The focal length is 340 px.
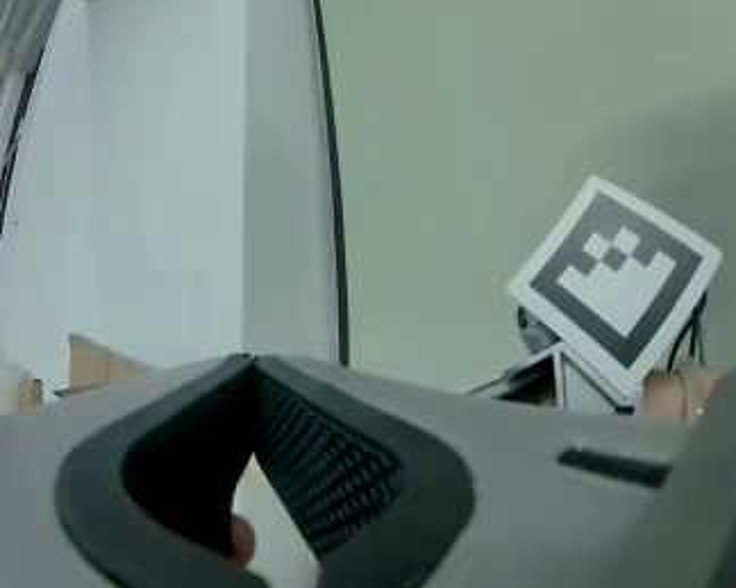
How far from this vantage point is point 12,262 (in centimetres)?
120.9

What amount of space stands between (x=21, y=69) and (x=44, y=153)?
5.616 metres

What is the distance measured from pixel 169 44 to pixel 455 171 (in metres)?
0.738

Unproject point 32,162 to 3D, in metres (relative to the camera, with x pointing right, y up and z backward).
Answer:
(-1.720, 0.595, -1.125)

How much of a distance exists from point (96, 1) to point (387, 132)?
1.783 m

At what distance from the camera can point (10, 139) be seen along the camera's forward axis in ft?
10.413

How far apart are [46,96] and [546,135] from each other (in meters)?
2.351

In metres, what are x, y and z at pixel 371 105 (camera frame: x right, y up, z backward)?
(0.024, 0.361, -0.612)

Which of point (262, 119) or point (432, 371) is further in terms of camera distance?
point (432, 371)

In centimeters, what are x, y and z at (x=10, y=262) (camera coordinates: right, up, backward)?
(-190.9, 3.3, -123.0)

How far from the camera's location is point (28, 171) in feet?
3.843

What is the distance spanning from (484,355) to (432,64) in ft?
1.660

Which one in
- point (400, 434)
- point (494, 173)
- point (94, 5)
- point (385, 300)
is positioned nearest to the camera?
point (400, 434)

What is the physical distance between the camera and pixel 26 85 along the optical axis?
3.165m

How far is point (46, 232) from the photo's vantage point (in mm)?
920

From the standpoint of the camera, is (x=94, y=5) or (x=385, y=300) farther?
(x=94, y=5)

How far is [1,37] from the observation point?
2213 mm

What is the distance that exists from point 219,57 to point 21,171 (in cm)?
195.0

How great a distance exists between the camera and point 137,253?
59.9 cm

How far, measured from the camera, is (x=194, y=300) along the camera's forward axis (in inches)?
19.70

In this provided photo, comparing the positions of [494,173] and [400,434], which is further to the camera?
[494,173]

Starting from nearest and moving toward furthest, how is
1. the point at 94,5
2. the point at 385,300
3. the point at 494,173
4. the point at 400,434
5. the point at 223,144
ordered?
1. the point at 400,434
2. the point at 223,144
3. the point at 494,173
4. the point at 385,300
5. the point at 94,5

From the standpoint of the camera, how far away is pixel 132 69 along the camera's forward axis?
2.177 feet
